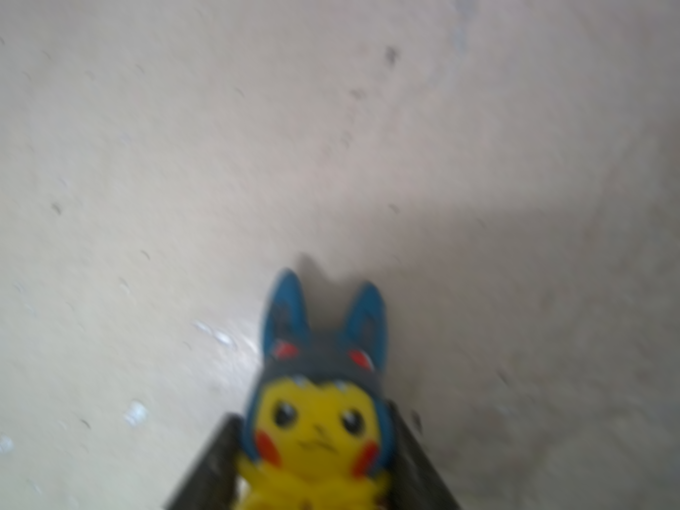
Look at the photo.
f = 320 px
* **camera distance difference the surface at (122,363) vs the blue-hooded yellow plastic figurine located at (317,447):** 5.2 cm
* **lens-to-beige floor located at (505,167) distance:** 9.2 cm
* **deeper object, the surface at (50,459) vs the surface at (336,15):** The surface at (50,459)
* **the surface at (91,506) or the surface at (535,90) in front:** The surface at (535,90)
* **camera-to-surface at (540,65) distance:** 8.8 cm
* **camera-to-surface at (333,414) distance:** 7.3 cm
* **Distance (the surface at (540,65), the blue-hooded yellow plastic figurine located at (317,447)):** 10.3 cm
